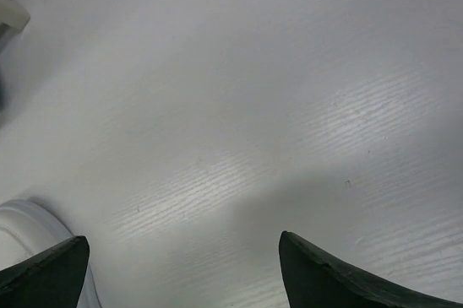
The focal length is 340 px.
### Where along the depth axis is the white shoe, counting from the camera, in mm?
around 327 millimetres

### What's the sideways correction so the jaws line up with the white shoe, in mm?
left by 166 millimetres

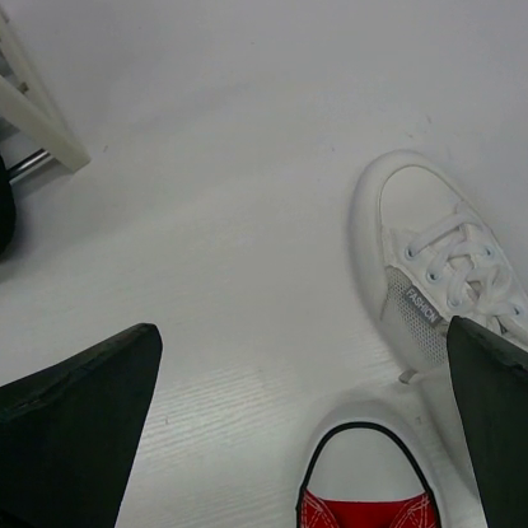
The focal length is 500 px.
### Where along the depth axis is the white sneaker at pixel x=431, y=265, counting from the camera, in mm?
around 281 millimetres

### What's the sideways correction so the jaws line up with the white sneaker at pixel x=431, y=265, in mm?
right by 69 millimetres

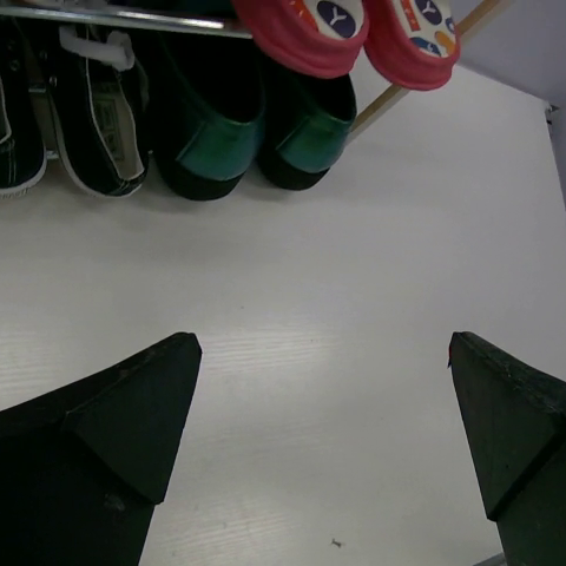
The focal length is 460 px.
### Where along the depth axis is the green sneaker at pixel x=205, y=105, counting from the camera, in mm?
around 331 millimetres

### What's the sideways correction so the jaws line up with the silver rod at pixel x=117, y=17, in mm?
left by 116 millimetres

